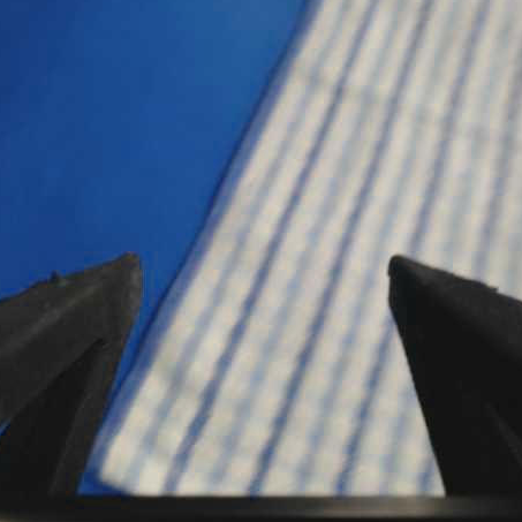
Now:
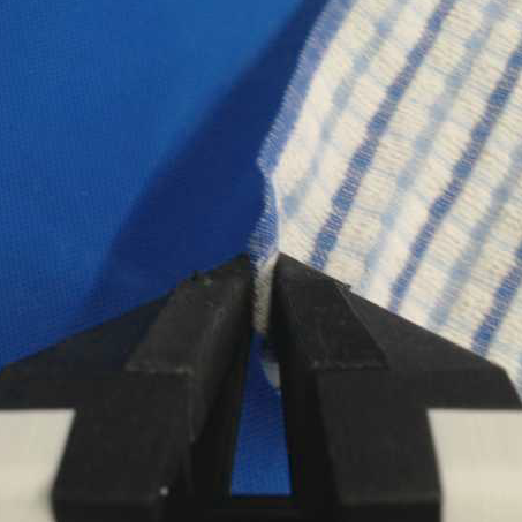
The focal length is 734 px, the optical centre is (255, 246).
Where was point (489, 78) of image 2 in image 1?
[324, 262]
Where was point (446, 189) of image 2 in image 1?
[301, 345]
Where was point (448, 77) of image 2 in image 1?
[295, 264]
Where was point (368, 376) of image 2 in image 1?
on the gripper
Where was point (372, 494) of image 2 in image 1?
on the gripper
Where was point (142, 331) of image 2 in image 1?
on the gripper
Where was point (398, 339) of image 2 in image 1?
on the gripper
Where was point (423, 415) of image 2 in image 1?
on the gripper
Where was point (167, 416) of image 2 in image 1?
on the gripper
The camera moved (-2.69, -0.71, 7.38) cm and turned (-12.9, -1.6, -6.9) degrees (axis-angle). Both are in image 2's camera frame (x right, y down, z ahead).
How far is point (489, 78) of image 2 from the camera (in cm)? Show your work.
Same point in image 1: (324, 262)
Lens distortion: small
Without the rotation = (324, 262) rotated by (12.9, 1.6, 6.9) degrees = (354, 105)
Shift in x = 354 - 489 = -135 px
Pixels from centre = 354 - 255 = 99 px
Depth = (focal length * move right - pixels from centre * move ahead) / shift = (734 * (-2.69) - 99 * 7.38) / (-135) = (-1974.46 - 730.62) / (-135) = -2705.08 / (-135) = 20.0 cm
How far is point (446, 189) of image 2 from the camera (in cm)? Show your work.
Same point in image 1: (301, 345)
Lens distortion: small
Without the rotation = (301, 345) rotated by (12.9, 1.6, 6.9) degrees = (319, 185)
Shift in x = 319 - 446 = -127 px
Pixels from centre = 319 - 255 = 64 px
Depth = (focal length * move right - pixels from centre * move ahead) / shift = (734 * (-2.69) - 64 * 7.38) / (-127) = (-1974.46 - 472.32) / (-127) = -2446.78 / (-127) = 19.3 cm
